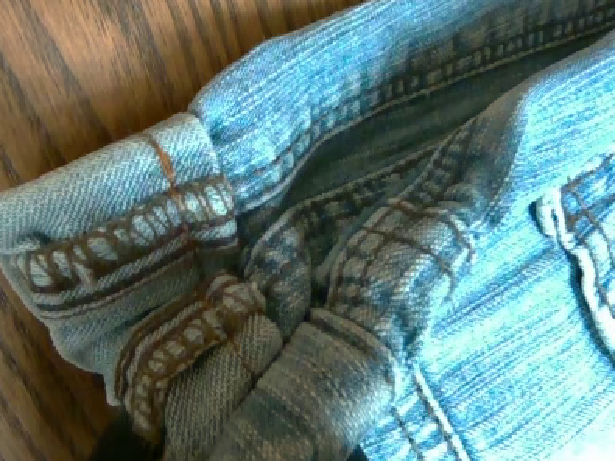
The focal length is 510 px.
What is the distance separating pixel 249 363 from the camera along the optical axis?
0.269 feet

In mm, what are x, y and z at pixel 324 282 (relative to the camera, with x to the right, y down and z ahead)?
(3, 10, 98)

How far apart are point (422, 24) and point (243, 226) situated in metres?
0.060

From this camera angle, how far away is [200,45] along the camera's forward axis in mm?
99

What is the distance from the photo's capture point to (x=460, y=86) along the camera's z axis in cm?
11.9

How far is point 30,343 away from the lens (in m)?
0.091

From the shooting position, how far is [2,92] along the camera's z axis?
0.081 metres

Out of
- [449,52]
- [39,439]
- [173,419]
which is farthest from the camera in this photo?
[449,52]

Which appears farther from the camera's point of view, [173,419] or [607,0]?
[607,0]

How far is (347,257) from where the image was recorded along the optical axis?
0.098 meters

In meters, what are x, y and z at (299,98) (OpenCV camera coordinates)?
(-0.002, -0.026, 0.099)

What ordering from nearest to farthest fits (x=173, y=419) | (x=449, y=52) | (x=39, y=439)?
(x=173, y=419) < (x=39, y=439) < (x=449, y=52)

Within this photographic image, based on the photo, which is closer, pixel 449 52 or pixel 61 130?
pixel 61 130

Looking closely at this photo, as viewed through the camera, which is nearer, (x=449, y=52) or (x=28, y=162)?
(x=28, y=162)

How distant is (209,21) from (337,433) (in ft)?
0.259

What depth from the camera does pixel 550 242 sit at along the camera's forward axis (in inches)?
5.32

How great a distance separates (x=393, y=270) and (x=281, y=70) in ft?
0.139

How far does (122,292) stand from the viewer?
8.2 centimetres

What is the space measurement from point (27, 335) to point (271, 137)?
6.0 cm

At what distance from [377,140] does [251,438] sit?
0.067 meters

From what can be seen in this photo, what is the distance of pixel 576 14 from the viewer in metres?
0.133

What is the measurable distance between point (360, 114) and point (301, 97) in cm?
1.6

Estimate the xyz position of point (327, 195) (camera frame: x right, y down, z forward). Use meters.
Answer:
(0.004, -0.007, 0.106)
